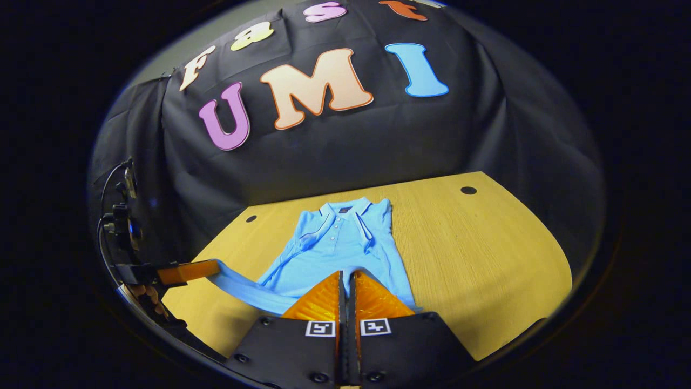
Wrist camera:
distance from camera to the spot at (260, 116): 20.2 inches
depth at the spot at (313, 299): 3.7 inches
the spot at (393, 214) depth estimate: 18.5 inches
